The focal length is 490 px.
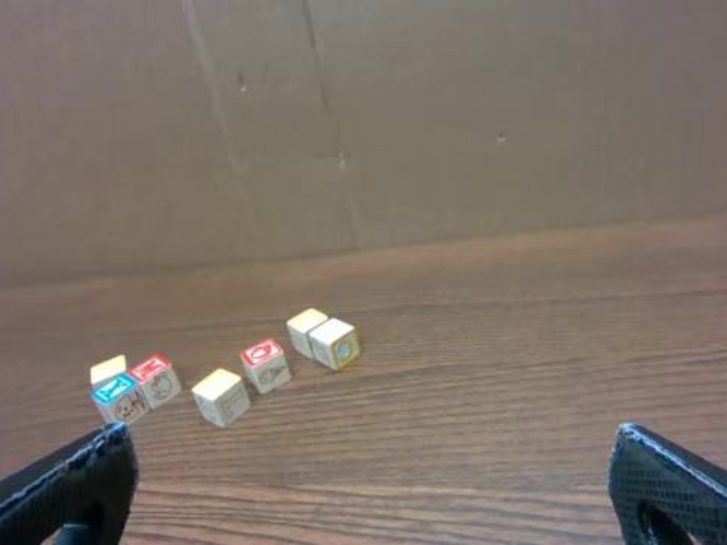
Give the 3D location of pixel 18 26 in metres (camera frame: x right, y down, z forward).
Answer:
(-0.434, -0.310, 0.617)

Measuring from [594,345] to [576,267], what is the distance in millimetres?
139

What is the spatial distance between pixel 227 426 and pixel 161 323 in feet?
0.786

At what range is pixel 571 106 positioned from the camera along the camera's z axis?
53.9 cm

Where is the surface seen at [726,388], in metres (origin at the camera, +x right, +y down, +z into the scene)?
(0.248, 0.079, 0.330)

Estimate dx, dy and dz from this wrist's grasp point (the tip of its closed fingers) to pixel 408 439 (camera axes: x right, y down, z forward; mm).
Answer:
(31, 84, 251)

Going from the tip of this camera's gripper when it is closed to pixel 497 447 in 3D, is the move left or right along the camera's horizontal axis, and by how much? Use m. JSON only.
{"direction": "right", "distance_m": 0.088}

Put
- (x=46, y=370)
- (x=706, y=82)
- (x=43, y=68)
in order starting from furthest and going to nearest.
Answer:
1. (x=43, y=68)
2. (x=46, y=370)
3. (x=706, y=82)

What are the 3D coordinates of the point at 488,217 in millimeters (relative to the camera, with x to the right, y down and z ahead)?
(157, -69, 614)

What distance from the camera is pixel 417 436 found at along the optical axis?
0.347 metres

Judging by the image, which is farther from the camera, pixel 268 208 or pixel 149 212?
pixel 149 212

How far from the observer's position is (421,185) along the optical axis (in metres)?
0.611

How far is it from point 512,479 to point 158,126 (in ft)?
1.929

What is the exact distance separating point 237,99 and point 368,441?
44.7 centimetres

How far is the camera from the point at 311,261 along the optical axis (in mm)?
668

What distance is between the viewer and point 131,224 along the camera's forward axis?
0.724 m

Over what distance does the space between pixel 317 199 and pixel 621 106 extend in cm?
37.2

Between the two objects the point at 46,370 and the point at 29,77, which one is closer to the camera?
the point at 46,370

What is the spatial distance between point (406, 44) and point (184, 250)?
423 millimetres

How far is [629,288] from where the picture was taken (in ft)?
1.503

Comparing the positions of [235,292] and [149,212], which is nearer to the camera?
[235,292]

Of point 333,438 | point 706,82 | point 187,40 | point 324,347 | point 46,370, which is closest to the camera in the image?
point 333,438

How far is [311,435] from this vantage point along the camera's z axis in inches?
14.57

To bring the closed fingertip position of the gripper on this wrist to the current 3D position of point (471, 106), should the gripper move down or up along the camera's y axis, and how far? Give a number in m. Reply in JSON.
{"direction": "up", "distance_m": 0.224}

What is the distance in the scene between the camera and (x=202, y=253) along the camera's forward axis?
721 millimetres

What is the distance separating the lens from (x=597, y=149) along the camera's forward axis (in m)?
0.554

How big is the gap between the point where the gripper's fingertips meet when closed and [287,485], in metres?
0.266
